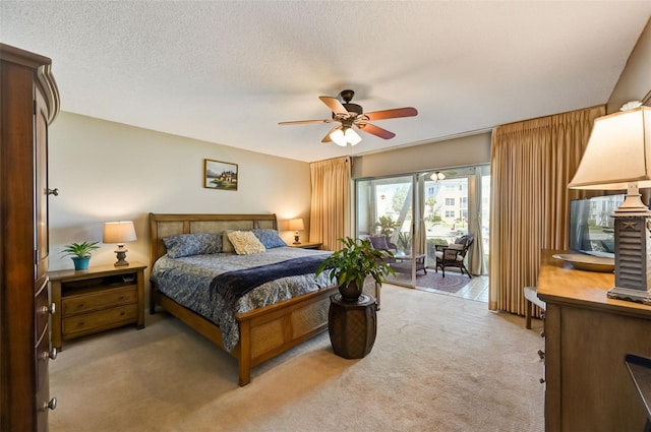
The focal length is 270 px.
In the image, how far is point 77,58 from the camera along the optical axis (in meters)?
1.97

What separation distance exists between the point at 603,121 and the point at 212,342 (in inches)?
123

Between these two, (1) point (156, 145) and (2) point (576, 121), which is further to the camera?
(1) point (156, 145)

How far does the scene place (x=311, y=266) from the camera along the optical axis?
2779 millimetres

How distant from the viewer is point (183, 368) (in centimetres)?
226

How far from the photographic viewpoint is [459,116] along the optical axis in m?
3.15

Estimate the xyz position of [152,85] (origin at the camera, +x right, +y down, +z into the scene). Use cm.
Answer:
(-156, -117, 239)

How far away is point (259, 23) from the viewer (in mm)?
1635

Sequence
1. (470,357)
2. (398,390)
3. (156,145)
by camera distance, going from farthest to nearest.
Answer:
(156,145) → (470,357) → (398,390)

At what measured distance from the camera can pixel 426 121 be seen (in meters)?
3.31

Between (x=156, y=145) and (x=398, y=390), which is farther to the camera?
(x=156, y=145)

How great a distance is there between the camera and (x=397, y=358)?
2.39m

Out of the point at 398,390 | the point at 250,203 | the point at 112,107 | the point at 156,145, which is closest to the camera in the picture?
the point at 398,390

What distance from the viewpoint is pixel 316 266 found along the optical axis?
2816 mm

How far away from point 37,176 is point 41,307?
0.51 meters

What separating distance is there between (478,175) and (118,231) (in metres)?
6.34

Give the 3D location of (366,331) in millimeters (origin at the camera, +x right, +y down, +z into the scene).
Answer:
(363, 1020, 2346)

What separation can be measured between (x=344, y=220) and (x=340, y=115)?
3079 mm

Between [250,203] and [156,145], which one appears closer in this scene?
[156,145]

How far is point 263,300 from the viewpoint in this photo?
7.11ft

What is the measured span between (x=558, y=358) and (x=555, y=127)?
124 inches

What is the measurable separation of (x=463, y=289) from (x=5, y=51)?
213 inches

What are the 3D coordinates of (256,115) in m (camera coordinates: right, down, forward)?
(-0.79, -1.17, 3.09)
